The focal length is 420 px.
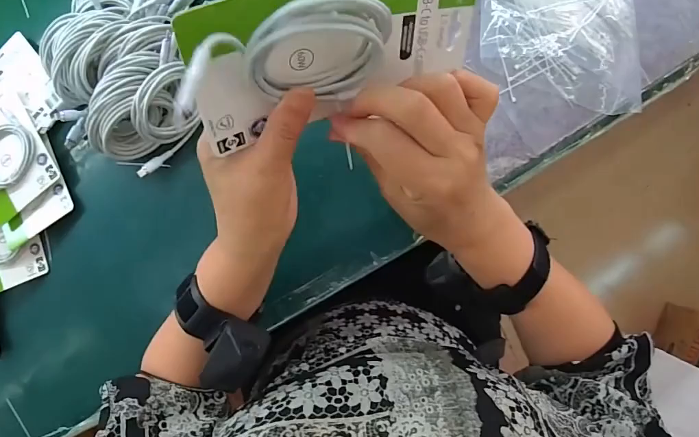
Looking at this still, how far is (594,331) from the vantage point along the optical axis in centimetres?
30.1

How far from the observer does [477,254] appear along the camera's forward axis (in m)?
0.28

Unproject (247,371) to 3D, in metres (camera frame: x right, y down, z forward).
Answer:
(-0.067, 0.101, 0.260)

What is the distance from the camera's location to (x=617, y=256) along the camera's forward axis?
223.7 cm

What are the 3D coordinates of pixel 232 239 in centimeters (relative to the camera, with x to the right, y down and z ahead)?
(-7.7, 1.3, 27.0)

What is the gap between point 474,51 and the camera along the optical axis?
1.303 ft

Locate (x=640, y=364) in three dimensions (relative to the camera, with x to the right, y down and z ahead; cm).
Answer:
(25.4, 11.3, 28.1)

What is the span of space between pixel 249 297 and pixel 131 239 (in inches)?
8.09

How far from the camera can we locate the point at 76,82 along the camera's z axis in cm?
33.2

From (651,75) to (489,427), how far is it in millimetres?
453

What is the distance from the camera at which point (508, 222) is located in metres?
0.28

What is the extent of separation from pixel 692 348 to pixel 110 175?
1585 mm

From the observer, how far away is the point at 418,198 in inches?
9.38

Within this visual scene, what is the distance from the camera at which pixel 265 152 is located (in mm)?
245

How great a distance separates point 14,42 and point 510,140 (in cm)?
63.2

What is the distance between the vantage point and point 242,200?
257mm
